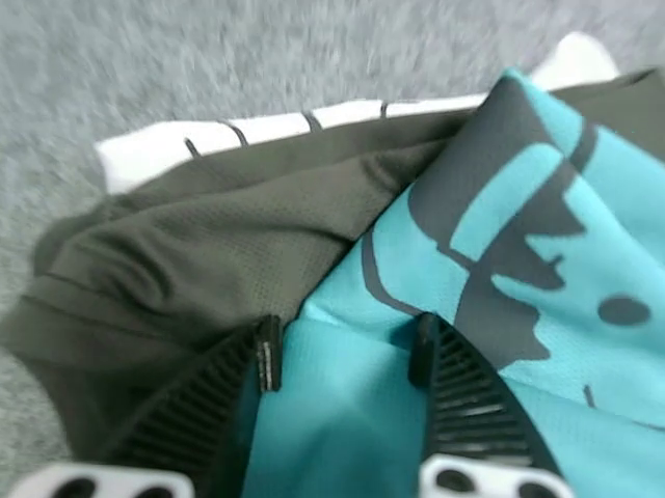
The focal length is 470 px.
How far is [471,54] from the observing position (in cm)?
16.1

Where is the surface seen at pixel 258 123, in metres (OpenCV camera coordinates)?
(-0.027, -0.041, 0.152)

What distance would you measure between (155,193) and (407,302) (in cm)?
8.1

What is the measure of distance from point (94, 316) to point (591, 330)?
0.14 m

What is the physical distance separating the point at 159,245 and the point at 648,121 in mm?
156

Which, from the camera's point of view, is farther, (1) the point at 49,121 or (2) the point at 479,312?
(1) the point at 49,121

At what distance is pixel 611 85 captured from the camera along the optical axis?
0.496ft

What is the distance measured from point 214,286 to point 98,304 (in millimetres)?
34

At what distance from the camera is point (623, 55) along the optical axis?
0.16 metres

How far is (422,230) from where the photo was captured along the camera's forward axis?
0.13 metres

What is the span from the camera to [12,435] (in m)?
0.20

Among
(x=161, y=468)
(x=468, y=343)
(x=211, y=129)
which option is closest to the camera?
(x=161, y=468)

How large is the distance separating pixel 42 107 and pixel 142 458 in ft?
0.51

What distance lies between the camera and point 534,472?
7.6cm

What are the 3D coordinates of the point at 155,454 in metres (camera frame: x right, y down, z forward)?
(-0.032, 0.036, 0.082)

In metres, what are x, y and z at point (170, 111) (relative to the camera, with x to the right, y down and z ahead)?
(-0.063, -0.051, 0.174)

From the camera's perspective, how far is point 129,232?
0.426 feet

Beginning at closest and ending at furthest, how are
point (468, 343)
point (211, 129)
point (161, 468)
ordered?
1. point (161, 468)
2. point (468, 343)
3. point (211, 129)

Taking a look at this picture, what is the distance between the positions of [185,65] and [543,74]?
4.94 inches

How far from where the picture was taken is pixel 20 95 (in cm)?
17.8

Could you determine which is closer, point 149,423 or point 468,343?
point 149,423

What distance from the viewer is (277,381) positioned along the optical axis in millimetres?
121

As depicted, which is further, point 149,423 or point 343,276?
point 343,276
